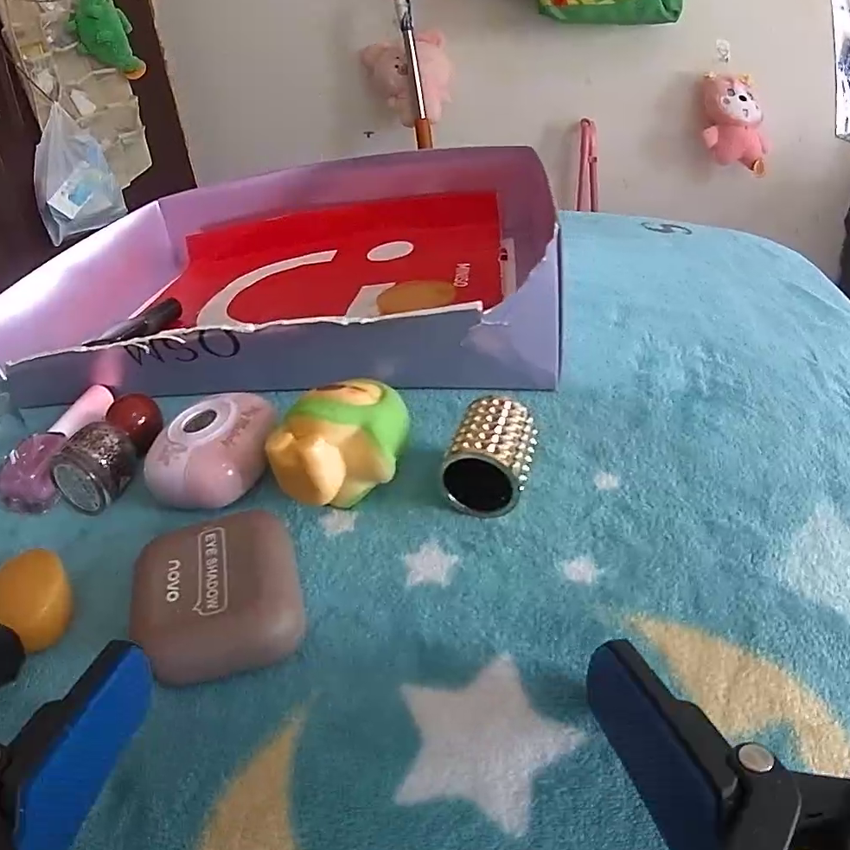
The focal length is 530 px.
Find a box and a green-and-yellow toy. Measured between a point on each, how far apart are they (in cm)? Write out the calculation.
Box: pixel (31, 331), depth ≈ 28.2 cm
Green-and-yellow toy: pixel (339, 441), depth ≈ 14.8 cm
Offset across the image ≈ 22.8 cm
Depth offset = 28.2 - 14.8 = 13.4 cm
Distance = sqrt(offset across the image^2 + depth offset^2) = sqrt(22.8^2 + 13.4^2) = 26.4 cm
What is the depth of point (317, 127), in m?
1.109
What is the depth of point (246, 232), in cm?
37.4
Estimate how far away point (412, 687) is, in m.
0.121
